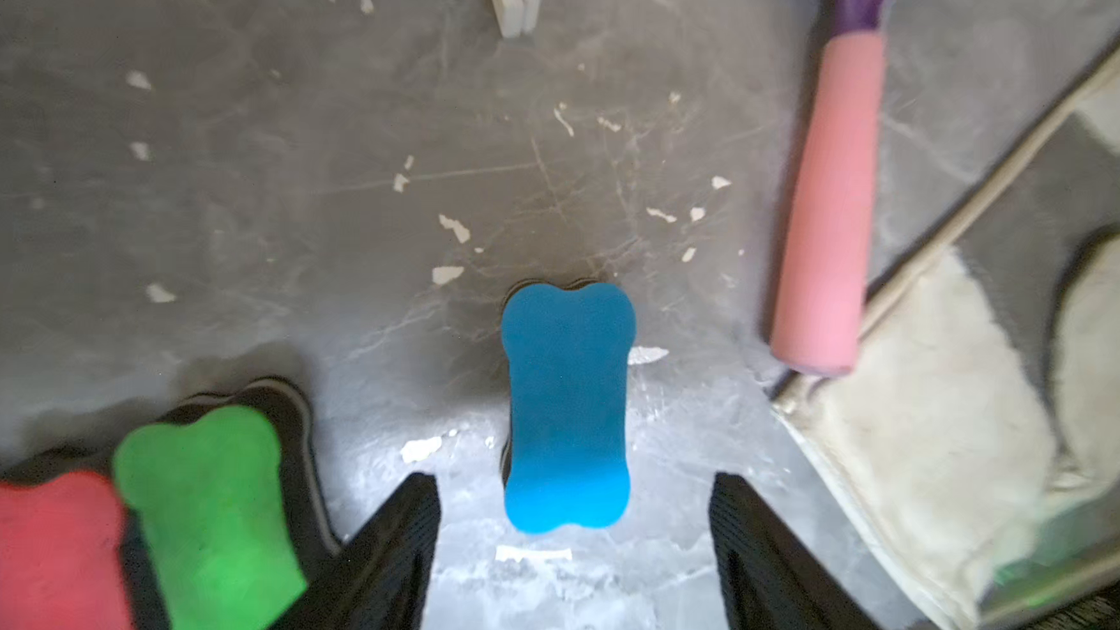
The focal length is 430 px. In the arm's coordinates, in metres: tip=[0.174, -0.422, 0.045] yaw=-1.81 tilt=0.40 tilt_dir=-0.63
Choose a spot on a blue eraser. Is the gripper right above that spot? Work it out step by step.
Blue eraser: pixel (566, 409)
Going straight down, the gripper lands at: (550, 428)
Offset right in the picture: about 0.005 m
Offset up in the picture: about 0.004 m
Picture right, in the arm's axes = (cos(yaw), sin(yaw)) = (cos(-1.81), sin(-1.81)) = (-0.237, -0.972)
Picture up, in the arm's axes = (-sin(yaw), cos(yaw)) = (0.972, -0.237)
Move = offset right * picture right + offset up * picture up = 0.005 * (-0.237, -0.972) + 0.004 * (0.972, -0.237) = (0.003, -0.006) m
Target = tip + move = (0.174, -0.422) + (0.003, -0.006) = (0.177, -0.428) m
Length of the move = sqrt(0.003^2 + (-0.006)^2) = 0.007 m
Lined up (within 0.02 m)? 0.007 < 0.02, so yes
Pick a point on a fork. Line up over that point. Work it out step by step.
Fork: pixel (827, 218)
Going straight down, the gripper lands at: (550, 428)
Offset right in the picture: about 0.093 m
Offset up in the picture: about 0.057 m
Picture right, in the arm's axes = (cos(yaw), sin(yaw)) = (cos(-1.81), sin(-1.81)) = (-0.237, -0.972)
Picture up, in the arm's axes = (-sin(yaw), cos(yaw)) = (0.972, -0.237)
Move = offset right * picture right + offset up * picture up = 0.093 * (-0.237, -0.972) + 0.057 * (0.972, -0.237) = (0.033, -0.104) m
Target = tip + move = (0.174, -0.422) + (0.033, -0.104) = (0.207, -0.526) m
Length of the move = sqrt(0.033^2 + (-0.104)^2) = 0.109 m
Already lined up (within 0.02 m)? 0.109 >= 0.02, so no
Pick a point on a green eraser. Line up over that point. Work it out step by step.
Green eraser: pixel (211, 508)
Going straight down, the gripper lands at: (550, 428)
Offset right in the picture: about -0.091 m
Offset up in the picture: about -0.014 m
Picture right, in the arm's axes = (cos(yaw), sin(yaw)) = (cos(-1.81), sin(-1.81)) = (-0.237, -0.972)
Picture up, in the arm's axes = (-sin(yaw), cos(yaw)) = (0.972, -0.237)
Move = offset right * picture right + offset up * picture up = -0.091 * (-0.237, -0.972) + (-0.014) * (0.972, -0.237) = (0.008, 0.092) m
Target = tip + move = (0.174, -0.422) + (0.008, 0.092) = (0.182, -0.330) m
Length of the move = sqrt(0.008^2 + 0.092^2) = 0.092 m
Already lined up (within 0.02 m)? 0.092 >= 0.02, so no
